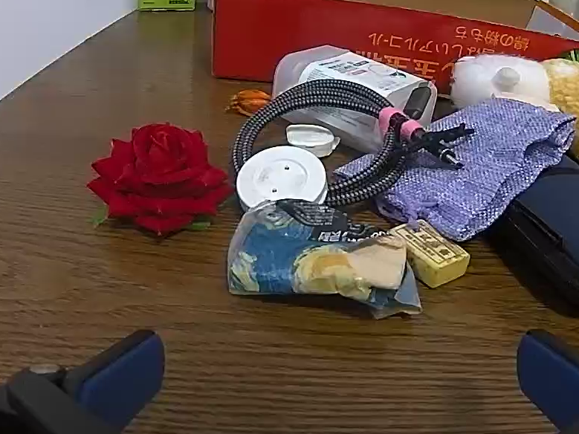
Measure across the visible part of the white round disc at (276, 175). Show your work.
True size ~ 4.1 cm
Edges: (235, 180), (325, 170)
Size in the image = sqrt((325 - 235)**2 + (180 - 170)**2) = 91 px
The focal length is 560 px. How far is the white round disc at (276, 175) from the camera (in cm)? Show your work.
Distance from the camera = focal length * true size / size in the image = 560 * 4.1 / 91 = 25.2 cm
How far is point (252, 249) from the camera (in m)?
0.208
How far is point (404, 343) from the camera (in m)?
0.197
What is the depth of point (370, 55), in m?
0.408
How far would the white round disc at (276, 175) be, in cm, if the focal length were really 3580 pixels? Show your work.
Distance from the camera = focal length * true size / size in the image = 3580 * 4.1 / 91 = 161.3 cm
